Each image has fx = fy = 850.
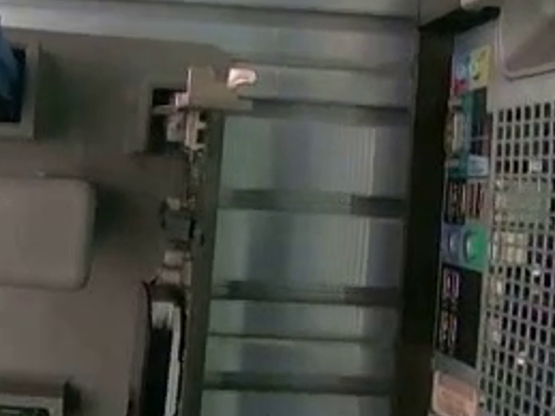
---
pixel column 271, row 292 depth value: 37.7 centimetres.
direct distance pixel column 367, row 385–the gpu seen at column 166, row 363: 13.0 centimetres.
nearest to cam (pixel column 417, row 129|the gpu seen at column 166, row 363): The gpu seen at column 166, row 363.
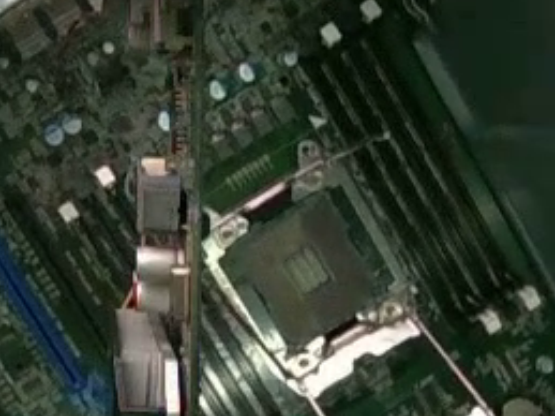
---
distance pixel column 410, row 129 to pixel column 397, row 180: 2.4 centimetres.
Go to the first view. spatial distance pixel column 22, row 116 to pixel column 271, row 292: 13.6 centimetres.
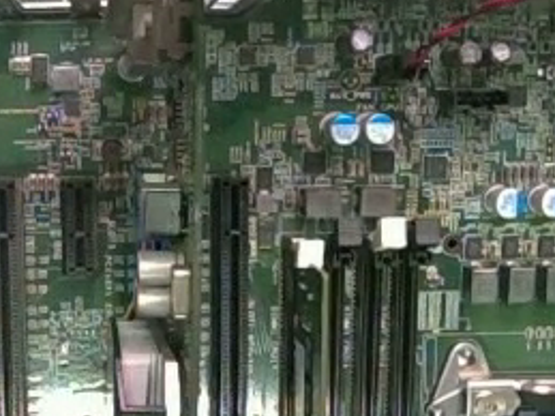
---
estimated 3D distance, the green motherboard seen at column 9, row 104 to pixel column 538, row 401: 17.1 centimetres.
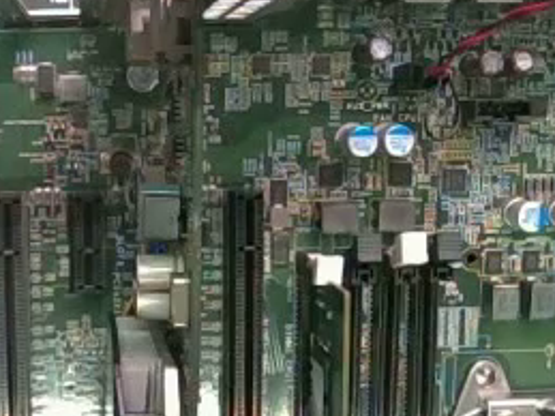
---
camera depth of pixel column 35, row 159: 21.3 centimetres.
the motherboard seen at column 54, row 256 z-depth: 21.7 centimetres.
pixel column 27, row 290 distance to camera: 21.6 centimetres.
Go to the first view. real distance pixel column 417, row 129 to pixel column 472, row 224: 4.8 centimetres.
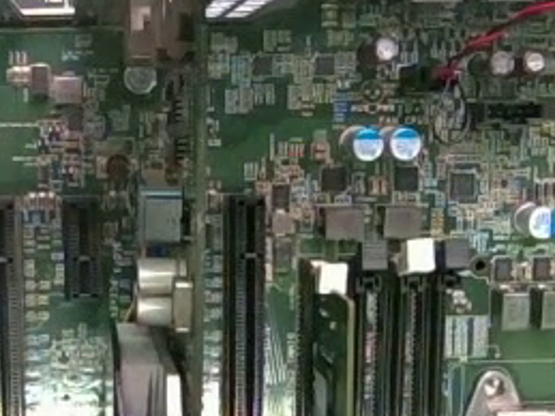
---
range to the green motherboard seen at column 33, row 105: 20.5 centimetres.
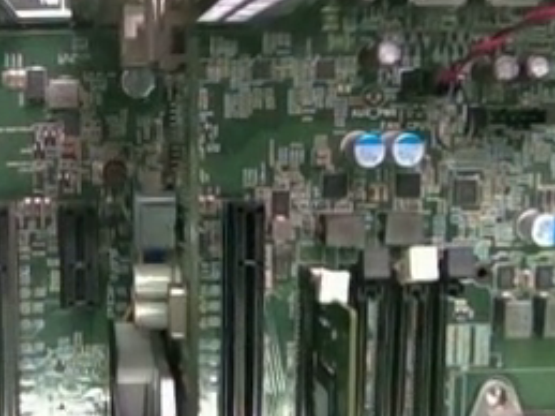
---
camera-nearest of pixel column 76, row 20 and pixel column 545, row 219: Pixel column 76, row 20.
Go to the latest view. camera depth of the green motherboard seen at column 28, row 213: 20.3 centimetres.
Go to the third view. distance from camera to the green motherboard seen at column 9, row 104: 22.0 centimetres.
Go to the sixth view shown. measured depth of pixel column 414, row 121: 22.2 centimetres.
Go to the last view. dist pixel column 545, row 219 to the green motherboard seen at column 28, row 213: 12.9 centimetres.
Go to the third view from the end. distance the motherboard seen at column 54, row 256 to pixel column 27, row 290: 1.2 centimetres.
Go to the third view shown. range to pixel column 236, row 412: 23.8 centimetres.
